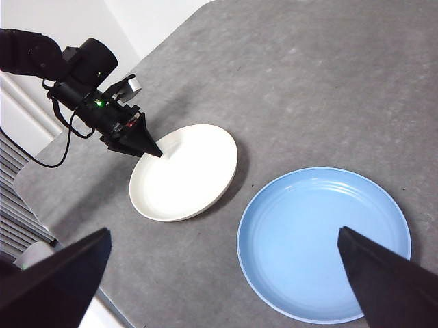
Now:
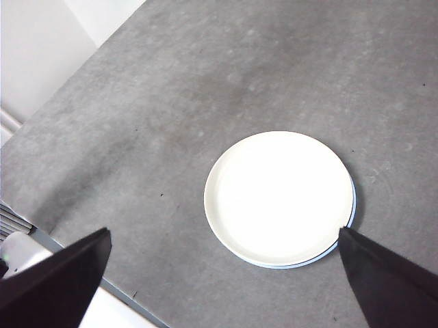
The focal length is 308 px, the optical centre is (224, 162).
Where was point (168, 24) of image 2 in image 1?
[208, 41]
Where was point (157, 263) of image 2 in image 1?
[170, 296]
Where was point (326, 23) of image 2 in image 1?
[377, 43]
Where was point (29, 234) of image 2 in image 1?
[50, 246]
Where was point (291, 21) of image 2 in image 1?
[337, 40]
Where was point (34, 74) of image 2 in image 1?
hidden
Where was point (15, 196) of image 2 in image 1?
[42, 205]
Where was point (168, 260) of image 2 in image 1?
[182, 294]
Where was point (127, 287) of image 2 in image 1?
[136, 318]
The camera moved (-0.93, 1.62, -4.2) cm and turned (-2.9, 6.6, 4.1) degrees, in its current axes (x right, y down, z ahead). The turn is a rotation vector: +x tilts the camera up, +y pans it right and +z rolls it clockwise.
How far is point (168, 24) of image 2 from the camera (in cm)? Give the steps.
Match in image 1: (208, 41)
Lens distortion: small
Corrected for the turn = (208, 41) rotated by (2.9, -6.6, -4.1) degrees = (162, 24)
Shift in x = 162 − 168 = -6 px, too small to triangulate
Depth by eye ≈ 81.8 cm
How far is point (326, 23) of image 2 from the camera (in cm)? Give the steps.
Match in image 1: (377, 43)
Lens distortion: small
Corrected for the turn = (377, 43) rotated by (2.9, -6.6, -4.1) degrees = (329, 22)
Shift in x = 329 − 326 = 3 px, too small to triangulate
Depth by eye ≈ 63.6 cm
